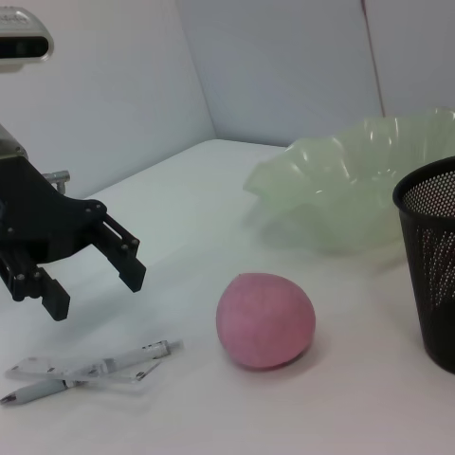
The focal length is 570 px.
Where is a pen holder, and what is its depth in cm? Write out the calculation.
Location: (424, 194)
Endpoints: (424, 166), (424, 343)
Size in pixels = 343 - 166 = 177 px
Actual size ≈ 10.6 cm
Depth = focal length · actual size / size in pixels = 570 · 10.6 / 177 = 34.1 cm
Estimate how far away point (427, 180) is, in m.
0.343
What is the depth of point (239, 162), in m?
0.815
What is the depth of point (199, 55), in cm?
92.3
